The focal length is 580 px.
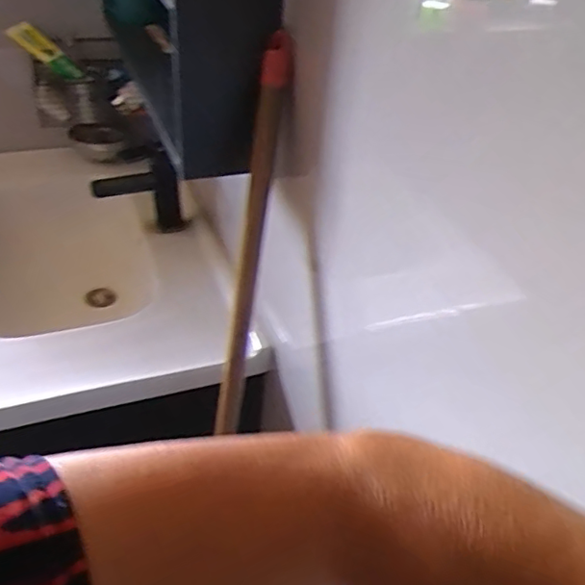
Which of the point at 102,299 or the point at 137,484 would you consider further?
the point at 102,299

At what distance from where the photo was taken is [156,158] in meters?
1.001

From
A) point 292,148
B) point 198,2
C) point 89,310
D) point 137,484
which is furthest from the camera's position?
point 89,310

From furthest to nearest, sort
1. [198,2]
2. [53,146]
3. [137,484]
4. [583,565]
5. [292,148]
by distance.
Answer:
[53,146] > [198,2] > [292,148] > [137,484] > [583,565]

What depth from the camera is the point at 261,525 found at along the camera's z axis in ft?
0.625

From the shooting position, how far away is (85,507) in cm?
18.7

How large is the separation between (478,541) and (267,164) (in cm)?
54.6

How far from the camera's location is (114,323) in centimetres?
90.9

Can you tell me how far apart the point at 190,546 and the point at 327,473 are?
50 millimetres

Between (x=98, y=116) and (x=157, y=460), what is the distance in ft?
3.969

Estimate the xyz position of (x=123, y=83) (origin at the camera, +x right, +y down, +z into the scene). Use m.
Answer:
(-0.346, -0.428, 1.190)

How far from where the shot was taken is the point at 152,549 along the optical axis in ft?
0.610

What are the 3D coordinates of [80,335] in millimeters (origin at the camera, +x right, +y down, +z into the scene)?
(-325, 66, 891)

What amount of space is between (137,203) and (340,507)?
0.976m

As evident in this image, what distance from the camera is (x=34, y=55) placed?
1.184m

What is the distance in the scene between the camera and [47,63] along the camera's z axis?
119.2 centimetres

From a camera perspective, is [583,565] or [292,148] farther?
[292,148]

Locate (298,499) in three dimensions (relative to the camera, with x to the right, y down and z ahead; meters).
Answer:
(0.002, 0.069, 0.192)

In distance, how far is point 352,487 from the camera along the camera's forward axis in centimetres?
19.2

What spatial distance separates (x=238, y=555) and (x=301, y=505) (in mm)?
26

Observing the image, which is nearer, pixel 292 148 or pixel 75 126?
pixel 292 148

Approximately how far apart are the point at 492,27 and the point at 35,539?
1.736 meters

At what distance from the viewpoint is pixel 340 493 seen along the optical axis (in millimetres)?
192
